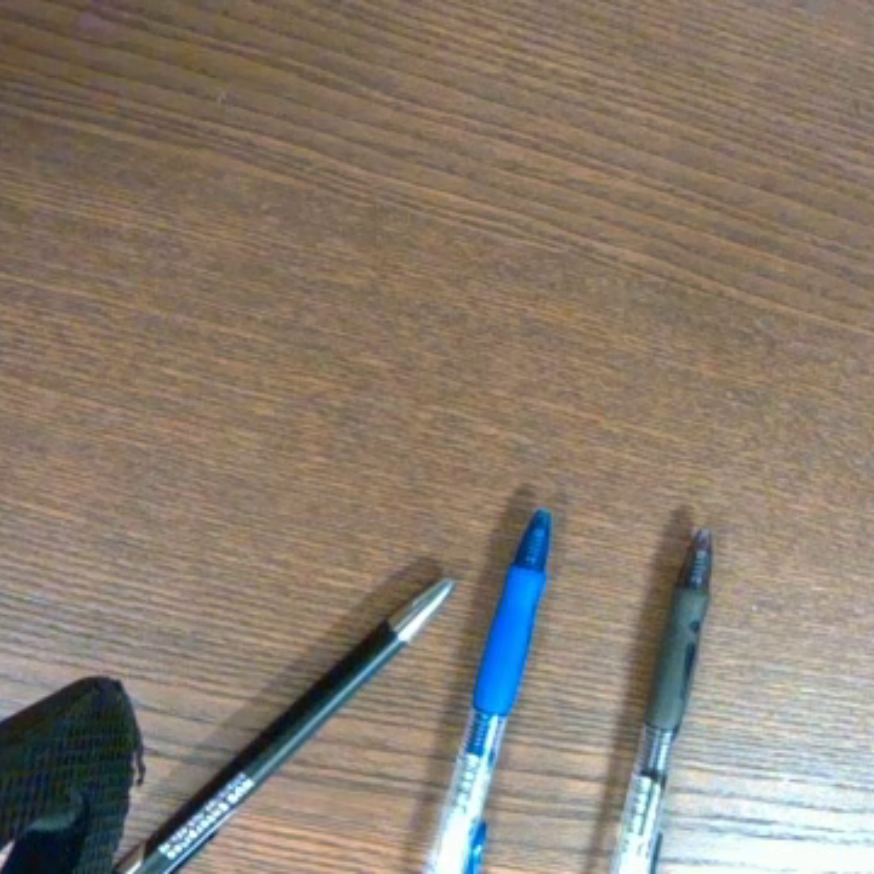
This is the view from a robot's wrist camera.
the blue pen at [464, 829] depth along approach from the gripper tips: 0.08 metres
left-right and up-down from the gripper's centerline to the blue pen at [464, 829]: Left: 0.02 metres, then down: 0.12 metres
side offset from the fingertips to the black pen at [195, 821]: Left: 0.09 metres
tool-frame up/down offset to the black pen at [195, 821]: Down: 0.11 metres
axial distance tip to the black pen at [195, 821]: 0.07 metres
